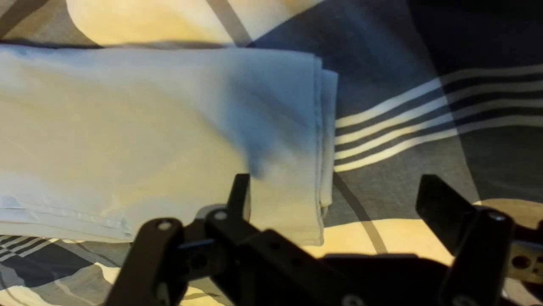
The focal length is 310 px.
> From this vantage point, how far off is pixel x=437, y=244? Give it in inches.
8.9 inches.
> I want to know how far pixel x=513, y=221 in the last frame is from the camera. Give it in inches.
4.5 inches.
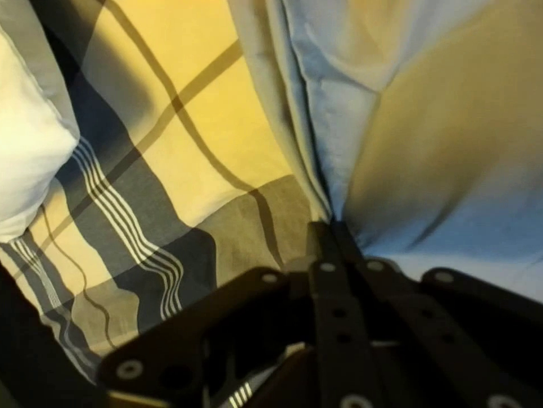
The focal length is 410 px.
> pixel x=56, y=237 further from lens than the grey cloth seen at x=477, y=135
Yes.
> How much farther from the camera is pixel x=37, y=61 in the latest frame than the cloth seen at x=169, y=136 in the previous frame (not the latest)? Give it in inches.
1.8 inches.
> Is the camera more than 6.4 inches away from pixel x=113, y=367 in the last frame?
No.
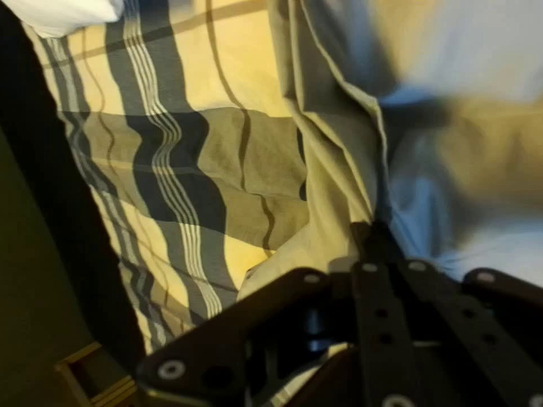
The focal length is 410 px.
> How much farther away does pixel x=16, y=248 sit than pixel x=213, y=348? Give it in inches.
70.3 inches.
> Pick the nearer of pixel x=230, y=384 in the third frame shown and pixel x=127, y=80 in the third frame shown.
Pixel x=230, y=384 in the third frame shown.
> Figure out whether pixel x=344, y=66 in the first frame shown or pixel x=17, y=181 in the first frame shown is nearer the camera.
Pixel x=344, y=66 in the first frame shown.
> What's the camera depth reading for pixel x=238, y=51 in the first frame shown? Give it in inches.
6.1 inches.
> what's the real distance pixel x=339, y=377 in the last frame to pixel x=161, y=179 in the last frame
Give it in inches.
18.4 inches.
